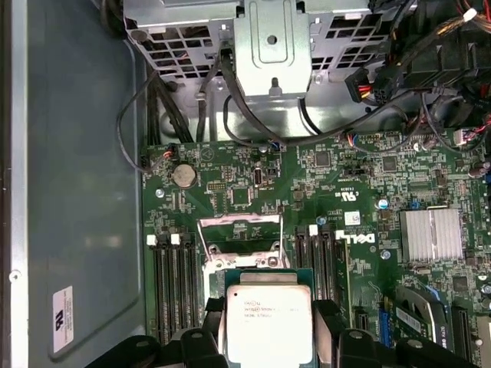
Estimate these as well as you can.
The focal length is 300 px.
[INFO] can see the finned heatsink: 1.
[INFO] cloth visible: 0.
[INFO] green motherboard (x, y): <361, 192>
